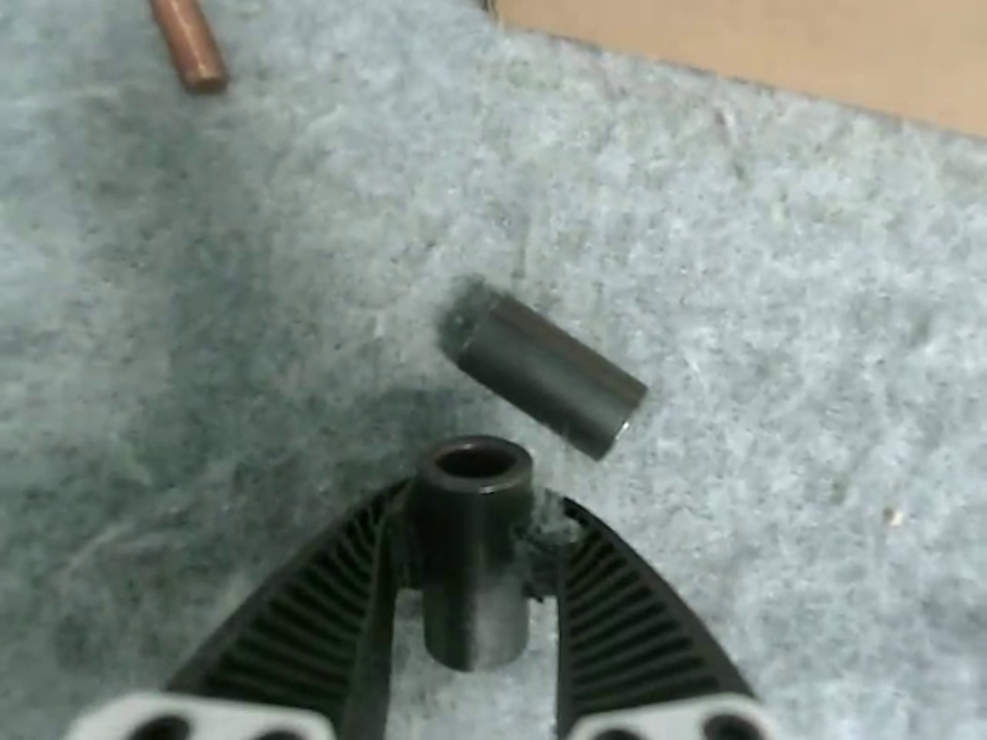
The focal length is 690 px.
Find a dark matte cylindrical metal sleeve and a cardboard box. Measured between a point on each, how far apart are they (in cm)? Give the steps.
Dark matte cylindrical metal sleeve: at (566, 386), depth ≈ 12.6 cm
Cardboard box: at (906, 57), depth ≈ 14.4 cm
Gap in the image plane ≈ 9.9 cm
Depth gap = 14.4 − 12.6 = 1.8 cm
Distance = √(gap in the image plane² + depth gap²) = √(9.9² + 1.8²) = 10.1 cm
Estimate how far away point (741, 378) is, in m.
0.143
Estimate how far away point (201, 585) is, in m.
0.125
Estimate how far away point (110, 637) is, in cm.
12.2
